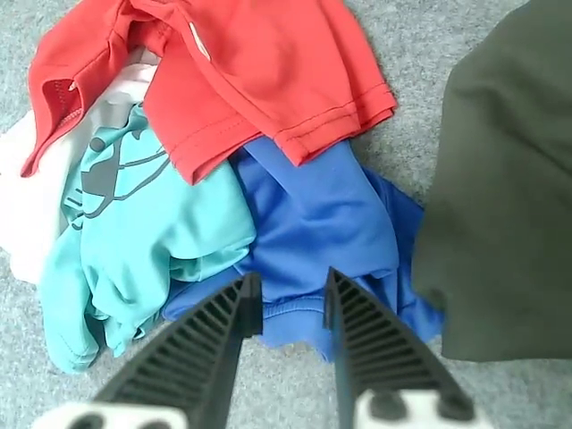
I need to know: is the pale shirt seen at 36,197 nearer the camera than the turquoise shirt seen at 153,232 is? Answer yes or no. no
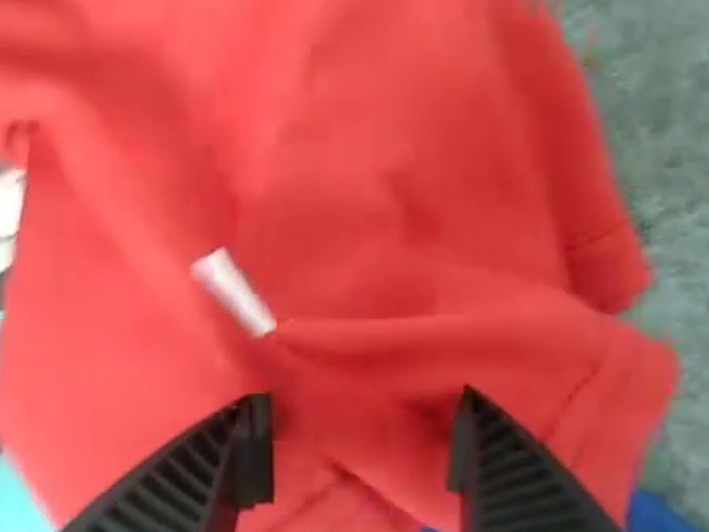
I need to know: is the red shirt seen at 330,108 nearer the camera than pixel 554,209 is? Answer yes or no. yes
